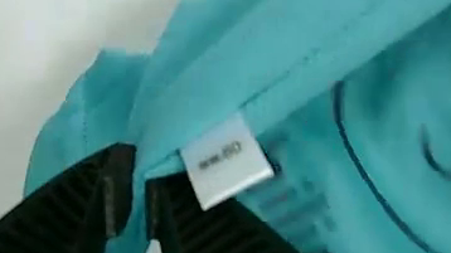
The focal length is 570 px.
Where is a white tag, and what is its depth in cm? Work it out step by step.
Position in the image: (224, 163)
Edge pixels: (189, 178), (257, 143)
Apparent span = sqrt((257 - 189)**2 + (178 - 143)**2) = 76 px
Real span ~ 1.5 cm
Distance = focal length * real span / apparent span = 570 * 1.5 / 76 = 11.2 cm
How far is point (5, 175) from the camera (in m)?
0.222
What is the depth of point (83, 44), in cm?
20.9
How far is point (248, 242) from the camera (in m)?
0.096
